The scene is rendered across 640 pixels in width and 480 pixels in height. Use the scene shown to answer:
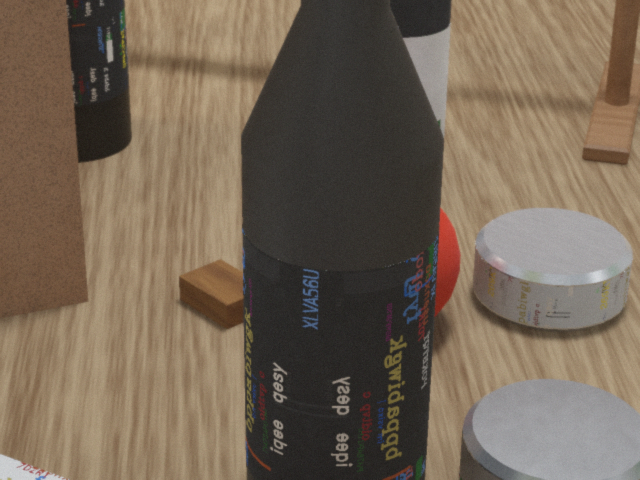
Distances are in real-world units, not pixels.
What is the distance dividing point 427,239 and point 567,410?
0.152m

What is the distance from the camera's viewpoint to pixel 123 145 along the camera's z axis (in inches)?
38.22

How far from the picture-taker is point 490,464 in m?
0.619

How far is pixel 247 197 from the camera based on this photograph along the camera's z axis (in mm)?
540

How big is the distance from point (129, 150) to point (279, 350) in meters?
0.445

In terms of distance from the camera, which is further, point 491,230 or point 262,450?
point 491,230

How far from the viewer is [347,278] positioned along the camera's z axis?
0.529 metres

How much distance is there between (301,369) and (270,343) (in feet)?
0.052

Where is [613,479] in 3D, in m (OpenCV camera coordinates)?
(0.123, 0.100, 0.609)

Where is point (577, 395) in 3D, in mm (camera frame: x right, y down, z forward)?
(117, 71, 662)

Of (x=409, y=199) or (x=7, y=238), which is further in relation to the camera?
(x=7, y=238)

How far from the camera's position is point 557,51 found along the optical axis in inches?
44.98

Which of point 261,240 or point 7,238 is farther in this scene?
point 7,238

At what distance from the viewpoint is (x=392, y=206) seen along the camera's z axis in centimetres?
52.0

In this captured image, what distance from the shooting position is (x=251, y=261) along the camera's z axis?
549mm

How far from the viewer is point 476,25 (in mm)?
1193

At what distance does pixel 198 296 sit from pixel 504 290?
164 millimetres
